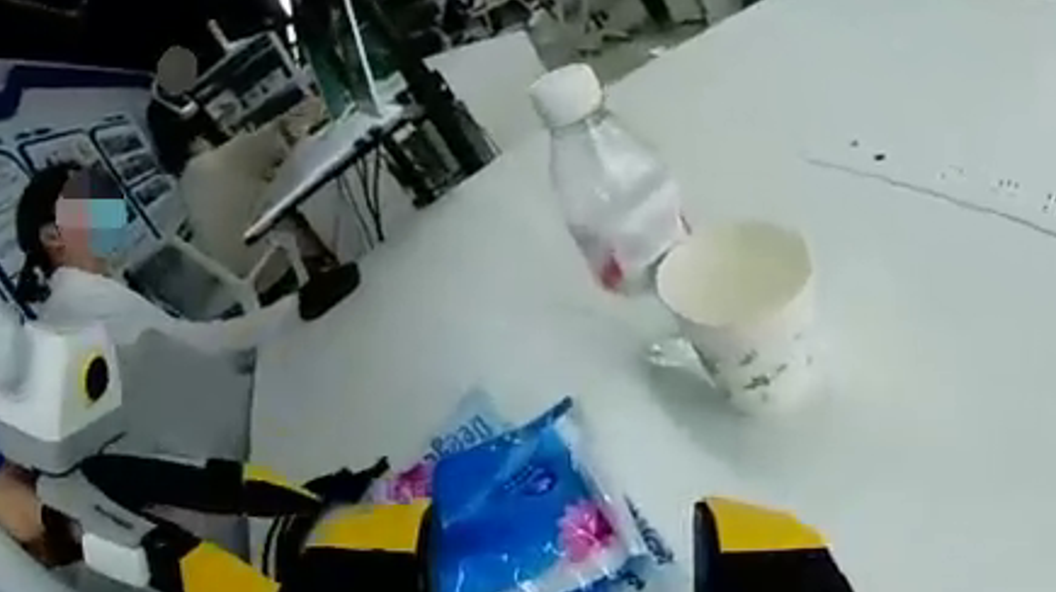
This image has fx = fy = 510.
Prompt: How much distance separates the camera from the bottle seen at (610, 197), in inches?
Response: 9.1 inches

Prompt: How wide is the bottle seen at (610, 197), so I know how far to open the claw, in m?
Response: 0.050 meters

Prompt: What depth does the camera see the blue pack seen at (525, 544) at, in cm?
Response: 21.7 centimeters

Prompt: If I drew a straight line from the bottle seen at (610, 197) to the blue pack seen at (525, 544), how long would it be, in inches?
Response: 6.6 inches

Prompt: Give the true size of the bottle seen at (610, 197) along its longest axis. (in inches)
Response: 4.1 inches

